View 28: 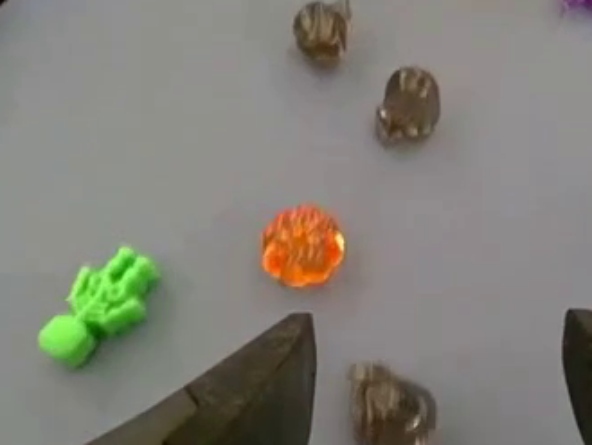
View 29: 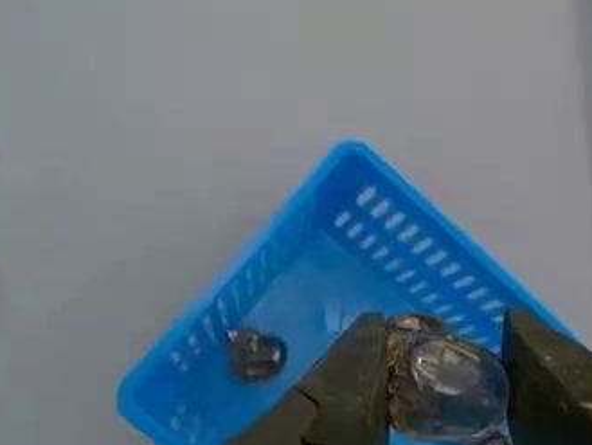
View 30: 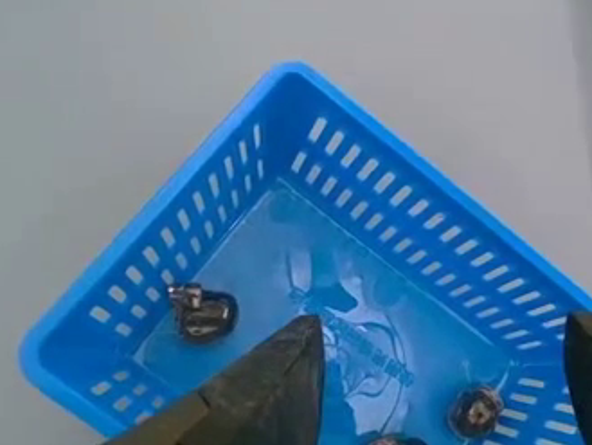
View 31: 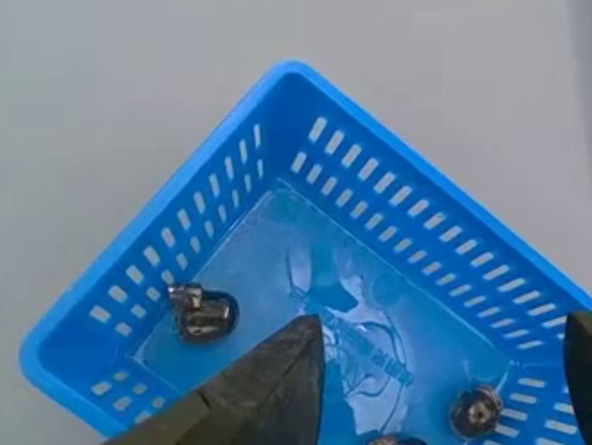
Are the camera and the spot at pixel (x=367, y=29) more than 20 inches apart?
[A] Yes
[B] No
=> [B]
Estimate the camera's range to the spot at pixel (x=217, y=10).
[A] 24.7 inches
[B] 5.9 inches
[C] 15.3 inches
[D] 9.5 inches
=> [D]
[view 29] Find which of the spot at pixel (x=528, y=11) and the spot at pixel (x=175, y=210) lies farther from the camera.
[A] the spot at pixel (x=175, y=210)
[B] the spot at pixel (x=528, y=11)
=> [B]
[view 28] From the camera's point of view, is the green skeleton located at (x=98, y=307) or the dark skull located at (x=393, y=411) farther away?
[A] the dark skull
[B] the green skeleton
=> [B]
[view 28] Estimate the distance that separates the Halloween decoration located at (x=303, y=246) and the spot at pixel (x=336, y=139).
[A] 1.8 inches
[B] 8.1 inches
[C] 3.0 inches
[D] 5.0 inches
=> [A]
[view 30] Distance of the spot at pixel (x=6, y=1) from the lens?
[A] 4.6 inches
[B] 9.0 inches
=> [B]
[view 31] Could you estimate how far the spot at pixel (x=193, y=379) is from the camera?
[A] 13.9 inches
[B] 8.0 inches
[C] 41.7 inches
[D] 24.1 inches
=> [B]
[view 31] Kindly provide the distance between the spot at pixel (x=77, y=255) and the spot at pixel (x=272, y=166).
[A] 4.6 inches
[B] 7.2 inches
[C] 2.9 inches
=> [C]
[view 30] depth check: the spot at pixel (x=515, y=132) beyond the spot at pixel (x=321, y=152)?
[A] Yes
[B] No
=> [A]
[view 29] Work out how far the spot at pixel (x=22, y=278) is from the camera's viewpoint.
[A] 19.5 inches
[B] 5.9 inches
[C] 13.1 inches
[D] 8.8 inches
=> [D]
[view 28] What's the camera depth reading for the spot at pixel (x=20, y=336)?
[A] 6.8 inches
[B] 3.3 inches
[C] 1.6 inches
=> [A]
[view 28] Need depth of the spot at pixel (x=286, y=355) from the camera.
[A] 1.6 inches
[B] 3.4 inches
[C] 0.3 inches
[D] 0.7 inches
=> [B]
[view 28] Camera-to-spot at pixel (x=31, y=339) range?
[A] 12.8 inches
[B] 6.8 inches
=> [B]
